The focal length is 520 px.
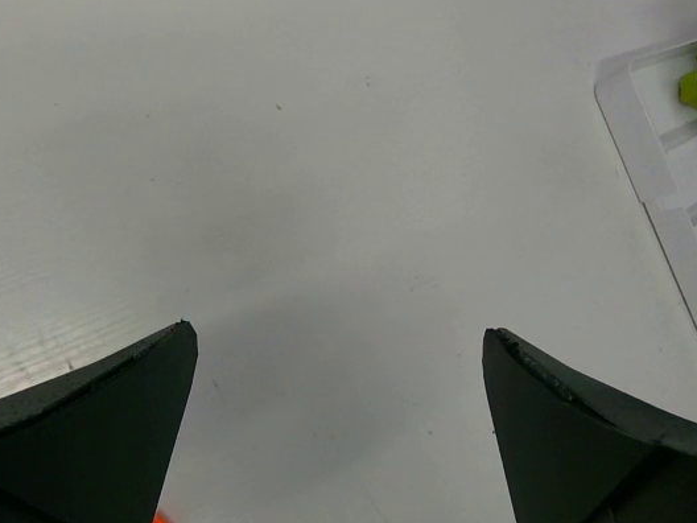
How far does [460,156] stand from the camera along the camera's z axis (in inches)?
17.53

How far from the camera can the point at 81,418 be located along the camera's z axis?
3.49 inches

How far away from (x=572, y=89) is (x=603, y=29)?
0.10 metres

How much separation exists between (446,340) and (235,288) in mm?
170

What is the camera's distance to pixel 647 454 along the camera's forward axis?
0.07 metres

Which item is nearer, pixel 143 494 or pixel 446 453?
pixel 143 494

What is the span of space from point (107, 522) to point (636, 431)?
3.78 inches

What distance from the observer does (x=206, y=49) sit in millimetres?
376

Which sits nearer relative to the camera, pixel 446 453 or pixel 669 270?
pixel 446 453

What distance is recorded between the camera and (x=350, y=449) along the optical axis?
363 mm

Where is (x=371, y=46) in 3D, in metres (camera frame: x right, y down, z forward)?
(0.019, -0.178, 0.430)

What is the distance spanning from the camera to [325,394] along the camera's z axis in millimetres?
363

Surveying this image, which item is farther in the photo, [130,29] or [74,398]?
[130,29]

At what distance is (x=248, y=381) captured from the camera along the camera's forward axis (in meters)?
0.34

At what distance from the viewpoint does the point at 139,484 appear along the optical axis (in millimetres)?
113

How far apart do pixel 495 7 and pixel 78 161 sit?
39.5 cm

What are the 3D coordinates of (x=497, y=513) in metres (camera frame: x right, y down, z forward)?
(0.117, 0.199, 0.398)

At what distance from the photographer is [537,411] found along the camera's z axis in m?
0.11

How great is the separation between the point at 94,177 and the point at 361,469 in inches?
10.47

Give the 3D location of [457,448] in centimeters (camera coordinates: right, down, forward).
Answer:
(8.5, 14.5, 39.5)

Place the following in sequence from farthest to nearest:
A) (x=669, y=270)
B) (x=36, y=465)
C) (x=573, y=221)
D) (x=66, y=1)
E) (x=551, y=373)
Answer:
1. (x=669, y=270)
2. (x=573, y=221)
3. (x=66, y=1)
4. (x=551, y=373)
5. (x=36, y=465)

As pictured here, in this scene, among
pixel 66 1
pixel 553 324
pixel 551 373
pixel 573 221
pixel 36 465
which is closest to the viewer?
pixel 36 465

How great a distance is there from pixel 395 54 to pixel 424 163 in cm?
9.6
